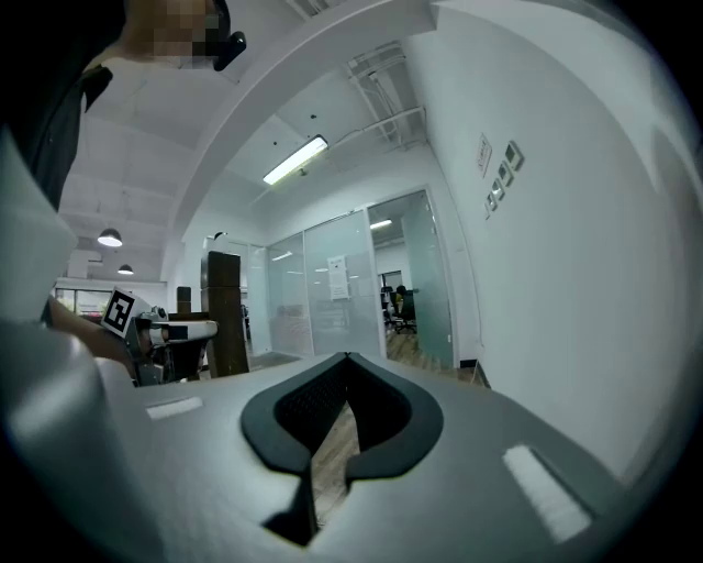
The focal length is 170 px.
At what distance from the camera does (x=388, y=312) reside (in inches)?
159.60

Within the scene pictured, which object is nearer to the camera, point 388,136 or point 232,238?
point 388,136

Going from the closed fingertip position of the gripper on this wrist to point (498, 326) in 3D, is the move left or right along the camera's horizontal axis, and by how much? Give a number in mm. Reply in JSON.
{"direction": "right", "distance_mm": 965}

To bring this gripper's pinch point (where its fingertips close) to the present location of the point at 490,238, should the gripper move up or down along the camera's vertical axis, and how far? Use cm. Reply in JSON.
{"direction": "up", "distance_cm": 28.7}

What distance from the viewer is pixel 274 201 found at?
3529 mm

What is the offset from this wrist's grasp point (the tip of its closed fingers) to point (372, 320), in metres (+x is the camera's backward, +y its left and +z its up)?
(-2.050, -0.276, -0.537)

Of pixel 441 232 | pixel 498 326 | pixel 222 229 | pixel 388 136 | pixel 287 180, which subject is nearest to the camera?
pixel 498 326

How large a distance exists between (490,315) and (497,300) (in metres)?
0.221

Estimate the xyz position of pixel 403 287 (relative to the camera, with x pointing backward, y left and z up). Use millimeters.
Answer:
(-3915, -1235, -275)

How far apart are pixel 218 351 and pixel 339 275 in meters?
1.970

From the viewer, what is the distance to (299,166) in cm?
198.8

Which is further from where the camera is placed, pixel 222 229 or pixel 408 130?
pixel 222 229

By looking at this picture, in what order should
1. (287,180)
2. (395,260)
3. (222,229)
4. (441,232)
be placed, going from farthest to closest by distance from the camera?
(395,260) > (287,180) > (222,229) > (441,232)

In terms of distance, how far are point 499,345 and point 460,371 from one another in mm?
926

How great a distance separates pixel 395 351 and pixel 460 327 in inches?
47.62

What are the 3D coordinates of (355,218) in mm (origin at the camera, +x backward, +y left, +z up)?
(-2383, -39, 860)

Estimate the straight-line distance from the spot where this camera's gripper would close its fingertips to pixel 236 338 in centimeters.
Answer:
75.8

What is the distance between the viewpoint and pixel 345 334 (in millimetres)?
2352

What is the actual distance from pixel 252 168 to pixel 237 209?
2.936ft

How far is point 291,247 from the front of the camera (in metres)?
3.024

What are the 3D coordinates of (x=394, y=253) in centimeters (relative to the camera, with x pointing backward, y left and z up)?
(-406.0, -105.6, 57.0)

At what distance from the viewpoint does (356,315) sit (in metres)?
2.282

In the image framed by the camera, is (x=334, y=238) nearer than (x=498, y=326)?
No

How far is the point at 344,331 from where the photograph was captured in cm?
236.6

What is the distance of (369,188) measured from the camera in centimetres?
230.0

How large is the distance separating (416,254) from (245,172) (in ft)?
11.380

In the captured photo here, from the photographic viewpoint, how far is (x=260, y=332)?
3.096m
